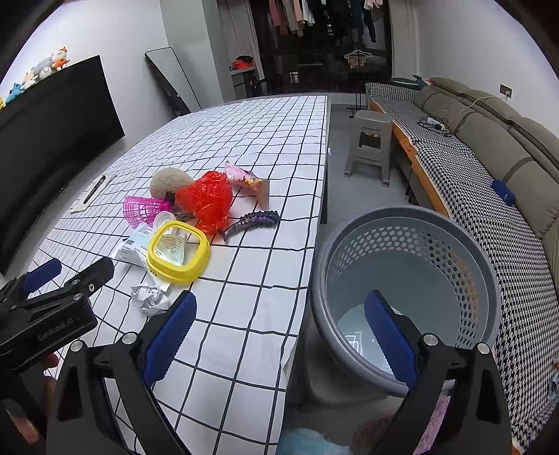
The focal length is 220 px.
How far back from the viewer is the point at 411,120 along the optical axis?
1344 mm

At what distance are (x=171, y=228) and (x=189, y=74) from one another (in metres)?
2.459

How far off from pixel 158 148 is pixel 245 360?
70.6cm

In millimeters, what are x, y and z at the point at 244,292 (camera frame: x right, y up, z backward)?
(-34, -52, -202)

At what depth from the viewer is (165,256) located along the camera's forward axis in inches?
8.24

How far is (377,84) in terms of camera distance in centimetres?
189.9

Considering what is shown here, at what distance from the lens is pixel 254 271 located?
218mm

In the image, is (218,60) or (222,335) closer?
(222,335)

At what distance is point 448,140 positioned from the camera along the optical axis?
107.2 cm

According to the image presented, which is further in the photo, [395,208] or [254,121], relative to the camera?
[254,121]

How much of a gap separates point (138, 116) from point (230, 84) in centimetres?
120.0

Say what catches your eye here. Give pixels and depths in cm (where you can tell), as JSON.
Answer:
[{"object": "sofa", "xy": [488, 147]}, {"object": "purple hair clip", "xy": [253, 220], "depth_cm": 25.5}, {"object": "grey perforated bin", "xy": [408, 280], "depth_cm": 36.1}, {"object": "snack wrapper", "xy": [250, 182], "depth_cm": 26.9}, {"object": "grey stool", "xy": [370, 140], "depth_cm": 139.7}]

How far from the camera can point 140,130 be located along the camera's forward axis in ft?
4.845

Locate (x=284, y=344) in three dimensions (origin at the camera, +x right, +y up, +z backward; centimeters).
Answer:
(0.3, -8.2, -15.3)

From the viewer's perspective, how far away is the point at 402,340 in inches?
2.65

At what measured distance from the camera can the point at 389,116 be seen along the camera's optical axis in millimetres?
1294

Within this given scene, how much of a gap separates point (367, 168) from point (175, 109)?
2.098 meters

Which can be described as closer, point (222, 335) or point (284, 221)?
point (222, 335)
